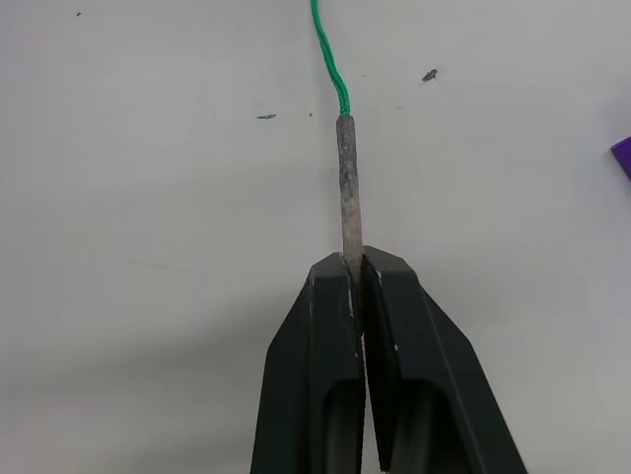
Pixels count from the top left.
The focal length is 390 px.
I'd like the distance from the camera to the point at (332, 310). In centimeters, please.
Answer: 6.9cm.
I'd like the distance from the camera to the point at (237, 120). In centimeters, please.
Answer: 12.7cm.
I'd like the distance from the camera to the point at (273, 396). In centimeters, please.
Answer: 6.1cm.
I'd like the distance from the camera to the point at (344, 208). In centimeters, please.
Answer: 10.0cm.
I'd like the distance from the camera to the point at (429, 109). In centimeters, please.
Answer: 13.4cm.
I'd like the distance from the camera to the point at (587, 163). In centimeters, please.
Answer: 13.9cm.
